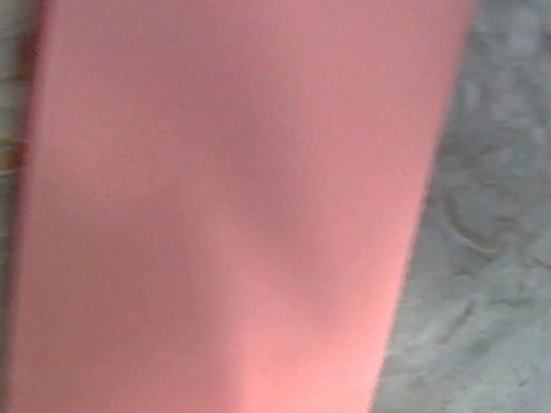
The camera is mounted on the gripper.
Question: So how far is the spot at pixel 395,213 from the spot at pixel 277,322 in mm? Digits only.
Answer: 47

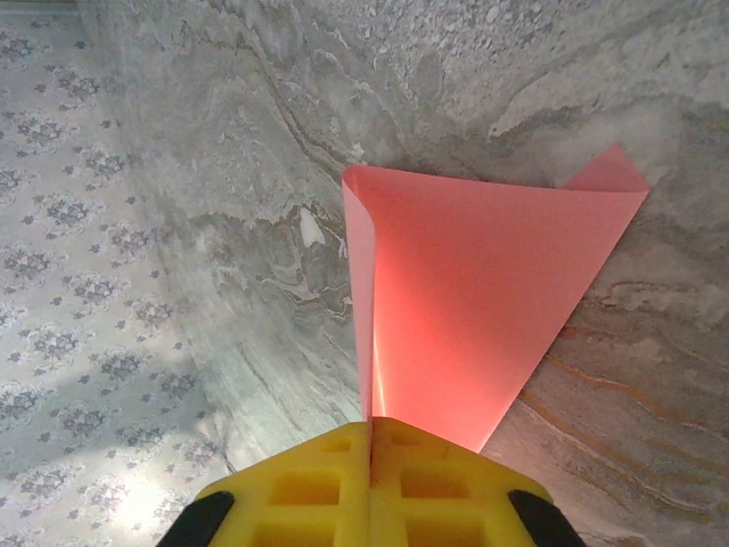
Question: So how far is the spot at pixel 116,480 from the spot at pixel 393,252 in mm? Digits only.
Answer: 700

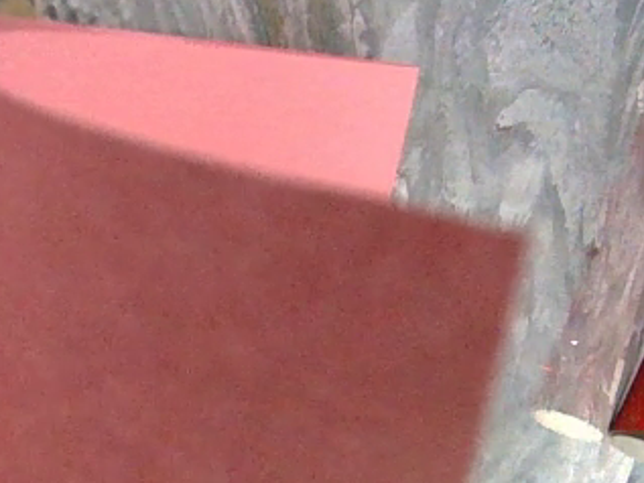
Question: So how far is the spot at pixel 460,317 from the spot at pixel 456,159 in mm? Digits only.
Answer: 64

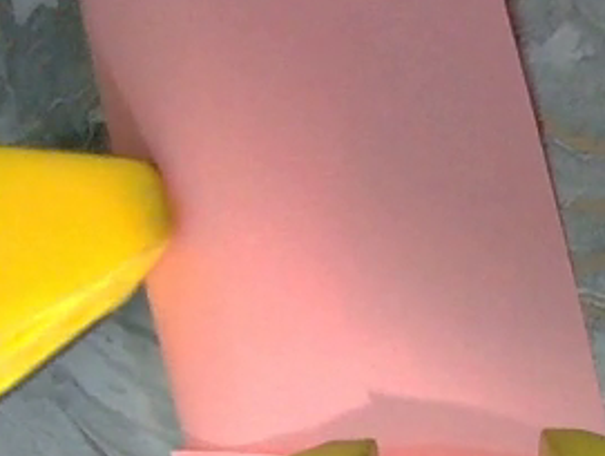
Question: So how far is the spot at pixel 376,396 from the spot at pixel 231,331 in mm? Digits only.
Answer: 37

